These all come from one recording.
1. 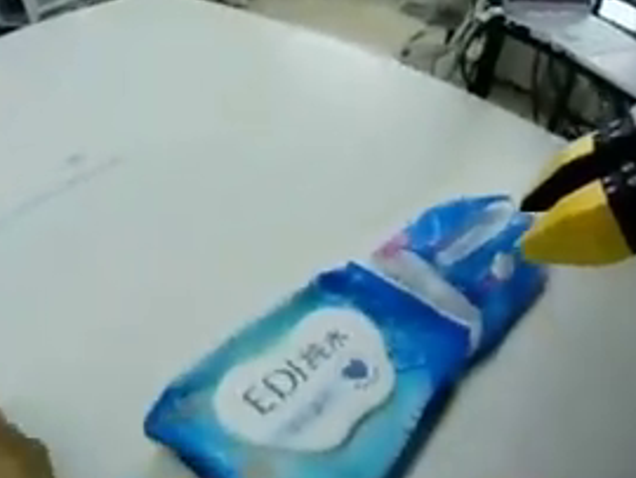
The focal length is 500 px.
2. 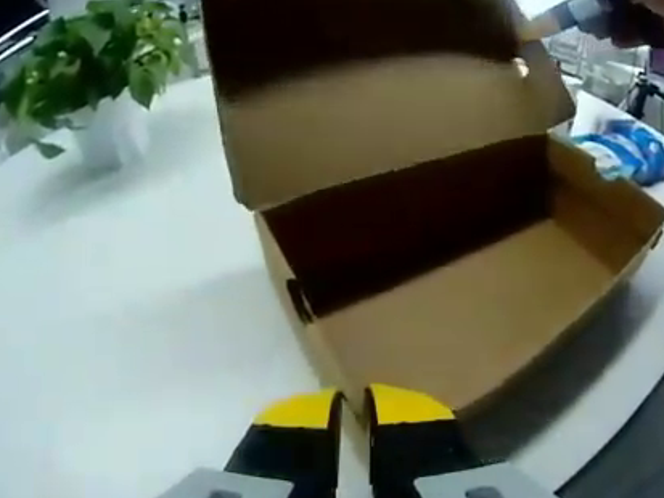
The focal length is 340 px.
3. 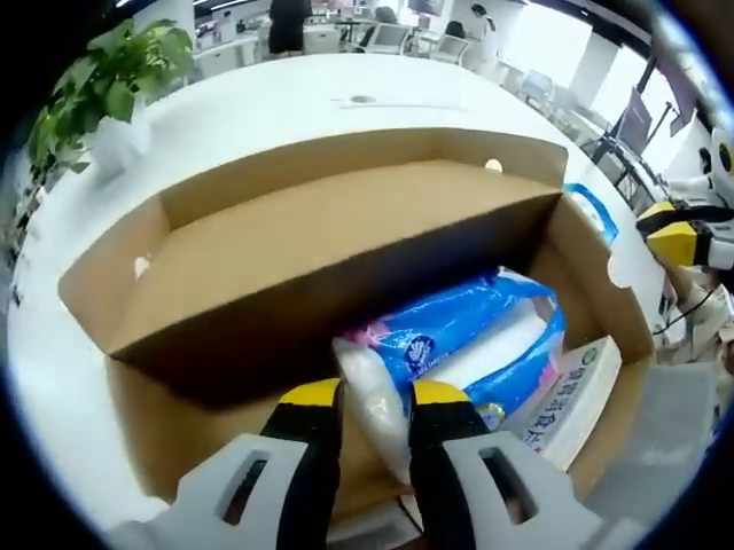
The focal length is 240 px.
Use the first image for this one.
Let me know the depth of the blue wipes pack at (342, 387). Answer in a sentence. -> Its depth is about 265mm.
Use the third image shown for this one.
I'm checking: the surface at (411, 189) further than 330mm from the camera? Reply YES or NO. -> NO
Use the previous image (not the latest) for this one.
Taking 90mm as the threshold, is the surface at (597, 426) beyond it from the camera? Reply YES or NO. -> YES
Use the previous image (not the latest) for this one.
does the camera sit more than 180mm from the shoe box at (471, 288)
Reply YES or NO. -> YES
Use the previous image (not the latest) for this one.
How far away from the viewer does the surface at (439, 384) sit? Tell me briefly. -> 193mm, roughly.
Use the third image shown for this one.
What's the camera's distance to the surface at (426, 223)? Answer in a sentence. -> I'd estimate 102mm.
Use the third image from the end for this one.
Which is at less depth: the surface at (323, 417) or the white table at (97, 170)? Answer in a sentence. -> That would be the surface at (323, 417).
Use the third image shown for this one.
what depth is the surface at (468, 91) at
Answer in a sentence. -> It's about 503mm away.
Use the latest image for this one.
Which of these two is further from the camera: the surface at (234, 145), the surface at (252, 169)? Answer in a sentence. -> It would be the surface at (234, 145).
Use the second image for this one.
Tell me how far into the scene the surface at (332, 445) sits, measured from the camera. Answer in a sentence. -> I'd estimate 77mm.
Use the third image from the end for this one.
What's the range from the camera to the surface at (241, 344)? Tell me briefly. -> Roughly 282mm.
